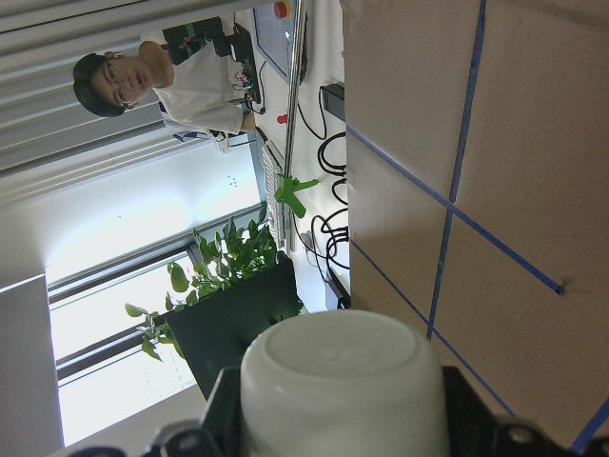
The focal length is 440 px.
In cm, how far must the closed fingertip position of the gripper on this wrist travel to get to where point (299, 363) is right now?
5.1

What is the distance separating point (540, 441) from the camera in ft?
0.340

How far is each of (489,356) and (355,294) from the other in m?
0.384

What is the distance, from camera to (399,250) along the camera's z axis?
0.689 metres

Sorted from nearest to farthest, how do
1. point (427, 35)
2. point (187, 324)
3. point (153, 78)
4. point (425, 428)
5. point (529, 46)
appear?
1. point (425, 428)
2. point (529, 46)
3. point (427, 35)
4. point (187, 324)
5. point (153, 78)

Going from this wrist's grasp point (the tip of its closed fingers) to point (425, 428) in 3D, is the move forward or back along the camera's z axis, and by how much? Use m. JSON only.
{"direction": "back", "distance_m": 0.052}

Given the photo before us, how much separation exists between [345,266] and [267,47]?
0.518 metres

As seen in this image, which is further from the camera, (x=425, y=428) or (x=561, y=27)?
(x=561, y=27)

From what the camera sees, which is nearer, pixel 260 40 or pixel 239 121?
pixel 260 40

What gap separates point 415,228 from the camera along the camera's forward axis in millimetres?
620

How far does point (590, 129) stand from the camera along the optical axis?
1.112ft

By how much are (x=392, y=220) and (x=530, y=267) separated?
0.812 ft

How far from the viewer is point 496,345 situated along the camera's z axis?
21.90 inches

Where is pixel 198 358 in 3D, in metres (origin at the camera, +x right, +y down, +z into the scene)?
(-0.266, 0.320, 1.090)

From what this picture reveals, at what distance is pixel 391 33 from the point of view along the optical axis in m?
0.508

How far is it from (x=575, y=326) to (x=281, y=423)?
419 mm

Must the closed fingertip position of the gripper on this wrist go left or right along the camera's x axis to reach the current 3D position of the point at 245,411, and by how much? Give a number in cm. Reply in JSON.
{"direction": "left", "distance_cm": 2.8}

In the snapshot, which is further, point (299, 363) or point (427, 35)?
point (427, 35)

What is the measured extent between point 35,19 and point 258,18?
63.7 centimetres

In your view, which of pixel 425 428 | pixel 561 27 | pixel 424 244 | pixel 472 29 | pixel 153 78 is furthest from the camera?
pixel 153 78

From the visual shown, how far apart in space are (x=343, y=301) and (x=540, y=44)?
91.4 cm

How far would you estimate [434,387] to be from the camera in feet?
0.372

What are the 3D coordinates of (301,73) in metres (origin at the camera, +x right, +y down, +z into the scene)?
(-0.011, -0.316, 0.905)

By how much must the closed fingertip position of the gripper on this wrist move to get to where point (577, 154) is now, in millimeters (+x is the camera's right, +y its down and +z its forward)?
(207, -117, 197)

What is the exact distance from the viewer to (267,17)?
0.919m

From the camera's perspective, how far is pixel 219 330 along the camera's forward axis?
3.506 ft

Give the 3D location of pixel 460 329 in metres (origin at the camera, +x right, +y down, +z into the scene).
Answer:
(0.215, 0.142, 0.619)
